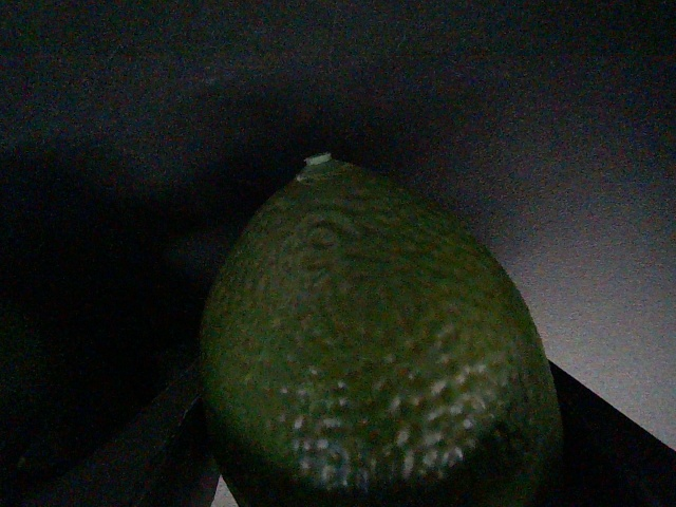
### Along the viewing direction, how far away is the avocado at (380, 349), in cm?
6.0 cm

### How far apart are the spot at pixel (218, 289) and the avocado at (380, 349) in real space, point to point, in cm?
3.2 cm

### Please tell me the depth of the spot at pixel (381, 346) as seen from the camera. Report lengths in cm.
6.0 cm

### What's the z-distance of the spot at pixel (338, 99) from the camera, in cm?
10.4 cm

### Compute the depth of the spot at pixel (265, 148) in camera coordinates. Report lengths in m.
0.106 m

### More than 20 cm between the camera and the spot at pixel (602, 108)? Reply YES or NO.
NO

